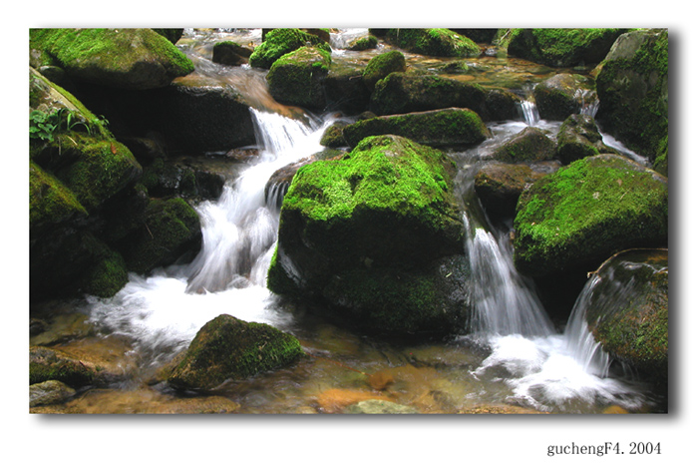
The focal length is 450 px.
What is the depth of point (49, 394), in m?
3.176
